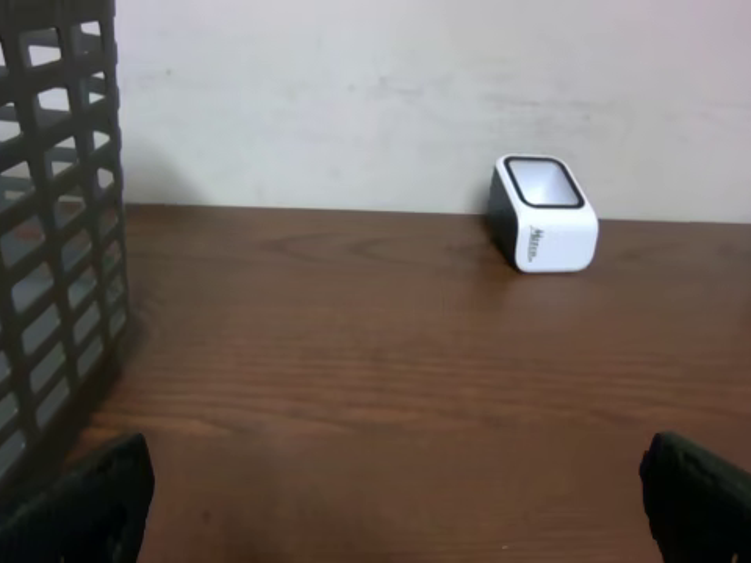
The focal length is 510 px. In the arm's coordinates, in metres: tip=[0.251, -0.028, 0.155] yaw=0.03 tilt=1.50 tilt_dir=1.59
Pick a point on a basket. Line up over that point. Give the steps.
Basket: at (8, 290)
Spot straight below the gripper: below the picture
Error right in the picture ≈ -0.148 m
Error up in the picture ≈ 0.105 m
Picture right, in the arm's axes = (cos(yaw), sin(yaw)) = (cos(0.03), sin(0.03)) = (1.000, 0.030)
Picture up, in the arm's axes = (-sin(yaw), cos(yaw)) = (-0.030, 1.000)
Move = error right · picture right + error up · picture up = -0.148 · (1.000, 0.030) + 0.105 · (-0.030, 1.000) = (-0.151, 0.101) m
Goal = tip + move = (0.251, -0.028) + (-0.151, 0.101) = (0.100, 0.073) m
Length of the move = √((-0.151)² + 0.101²) = 0.182 m
Lined up before moving (within 0.02 m)? 0.182 ≥ 0.02, so no
